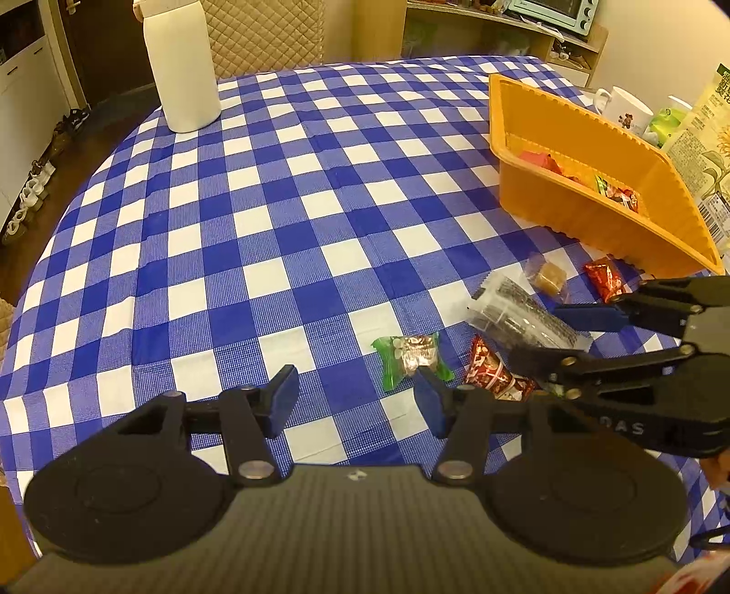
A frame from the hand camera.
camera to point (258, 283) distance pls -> 8.5 inches.
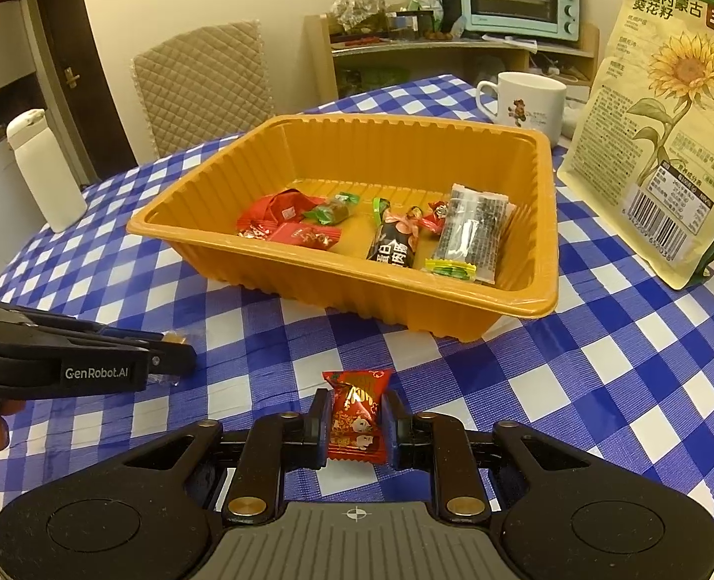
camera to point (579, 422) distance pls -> 6.4 inches.
